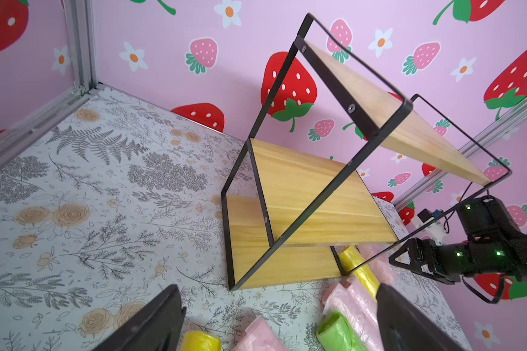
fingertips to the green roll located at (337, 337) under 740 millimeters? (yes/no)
Yes.
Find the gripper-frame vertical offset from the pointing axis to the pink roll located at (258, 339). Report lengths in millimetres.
239 millimeters down.
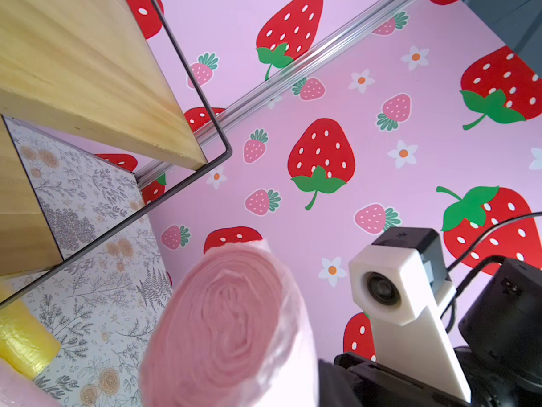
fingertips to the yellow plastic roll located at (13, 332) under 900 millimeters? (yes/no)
Yes.
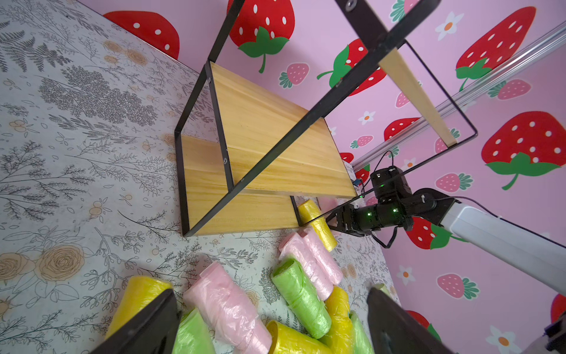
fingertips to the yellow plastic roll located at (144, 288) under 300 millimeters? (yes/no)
Yes.
